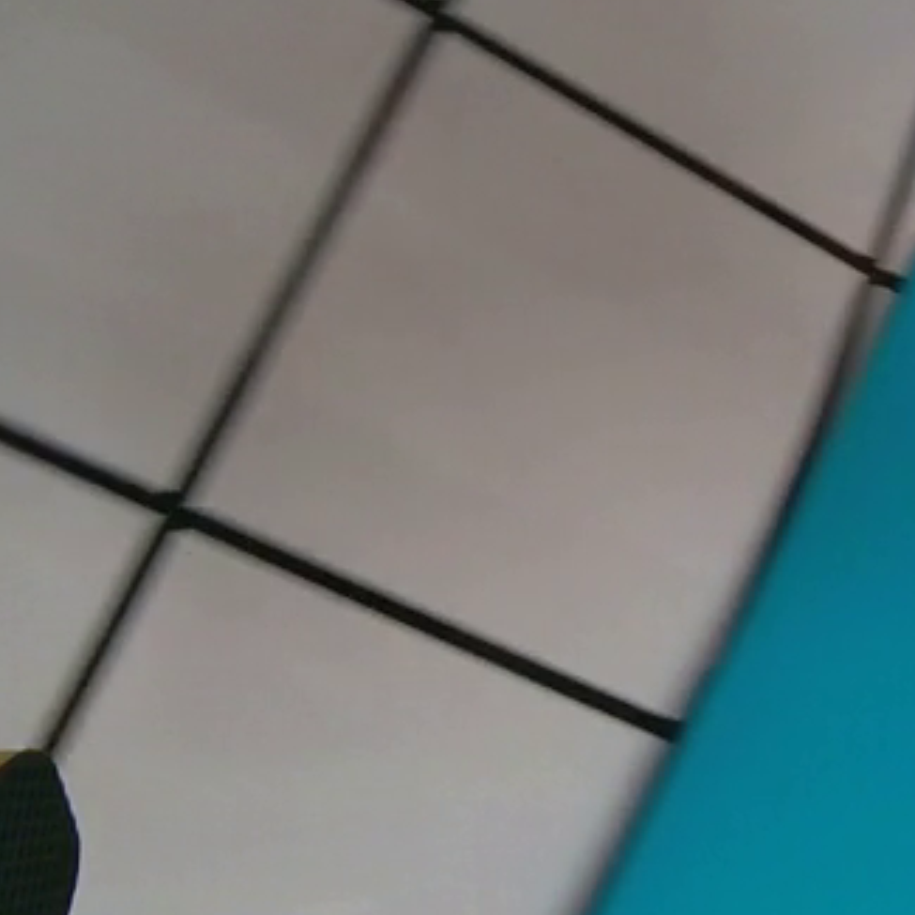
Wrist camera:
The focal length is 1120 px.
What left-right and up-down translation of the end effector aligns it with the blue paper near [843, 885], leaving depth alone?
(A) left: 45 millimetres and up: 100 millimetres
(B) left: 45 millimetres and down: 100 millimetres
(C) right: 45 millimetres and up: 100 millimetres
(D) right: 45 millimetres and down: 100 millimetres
(D) right: 45 millimetres and down: 100 millimetres
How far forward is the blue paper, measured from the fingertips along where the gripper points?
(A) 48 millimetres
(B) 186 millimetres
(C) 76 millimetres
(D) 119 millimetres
(C) 76 millimetres
